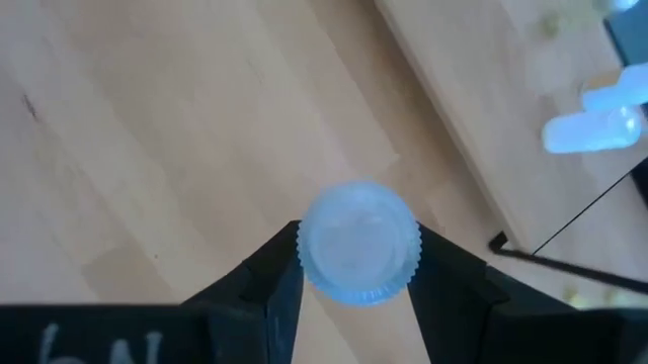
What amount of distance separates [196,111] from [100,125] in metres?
0.08

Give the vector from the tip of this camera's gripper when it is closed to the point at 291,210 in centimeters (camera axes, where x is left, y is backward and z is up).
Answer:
(3.9, -18.9, -1.1)

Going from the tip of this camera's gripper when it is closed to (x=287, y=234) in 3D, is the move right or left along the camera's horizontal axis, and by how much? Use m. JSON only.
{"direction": "left", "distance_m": 0.020}

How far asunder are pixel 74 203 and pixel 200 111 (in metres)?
0.12

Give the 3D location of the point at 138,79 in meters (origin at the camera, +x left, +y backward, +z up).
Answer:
(0.153, -0.270, 0.082)

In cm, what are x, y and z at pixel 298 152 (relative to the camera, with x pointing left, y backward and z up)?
(2.2, -29.9, 2.3)

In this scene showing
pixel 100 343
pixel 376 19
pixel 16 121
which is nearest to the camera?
pixel 100 343

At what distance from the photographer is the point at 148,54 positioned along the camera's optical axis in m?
0.27

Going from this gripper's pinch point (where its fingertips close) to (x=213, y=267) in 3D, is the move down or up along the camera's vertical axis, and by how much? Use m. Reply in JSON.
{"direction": "down", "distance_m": 0.059}

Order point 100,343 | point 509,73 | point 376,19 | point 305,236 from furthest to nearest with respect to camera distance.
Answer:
point 376,19 > point 509,73 > point 305,236 > point 100,343

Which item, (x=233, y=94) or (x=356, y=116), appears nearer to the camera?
(x=233, y=94)

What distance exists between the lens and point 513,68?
11.61 inches

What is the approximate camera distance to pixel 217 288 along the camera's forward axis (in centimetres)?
6.2

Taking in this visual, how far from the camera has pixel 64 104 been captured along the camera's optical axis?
0.26 meters

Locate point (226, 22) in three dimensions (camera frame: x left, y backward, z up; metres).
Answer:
(0.084, -0.285, 0.136)

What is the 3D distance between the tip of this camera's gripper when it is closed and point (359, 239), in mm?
28

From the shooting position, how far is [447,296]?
7.5 centimetres

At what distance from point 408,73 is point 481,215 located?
0.17m

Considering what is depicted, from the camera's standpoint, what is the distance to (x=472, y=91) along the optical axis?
28.6 centimetres

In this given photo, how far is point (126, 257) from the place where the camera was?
26.8 cm

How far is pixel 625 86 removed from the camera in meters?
0.27

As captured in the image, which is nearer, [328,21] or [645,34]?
[328,21]

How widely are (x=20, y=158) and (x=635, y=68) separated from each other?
1.651 feet

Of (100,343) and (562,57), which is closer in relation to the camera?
(100,343)

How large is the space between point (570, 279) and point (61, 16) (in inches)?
21.76

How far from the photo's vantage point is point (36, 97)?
0.25m

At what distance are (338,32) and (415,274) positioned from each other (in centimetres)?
27.1
